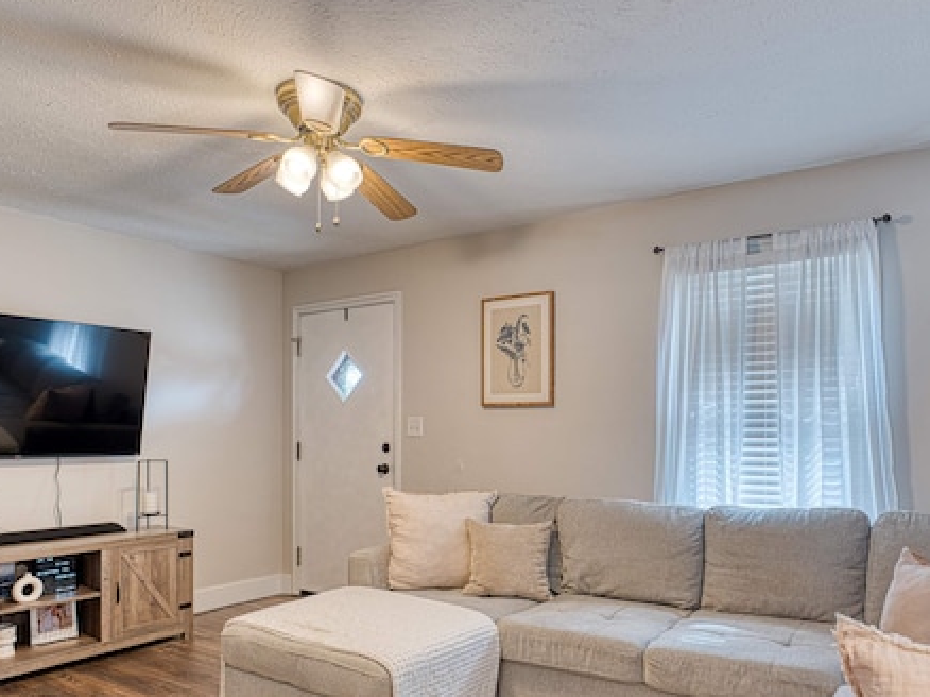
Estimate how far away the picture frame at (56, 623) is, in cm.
343.0
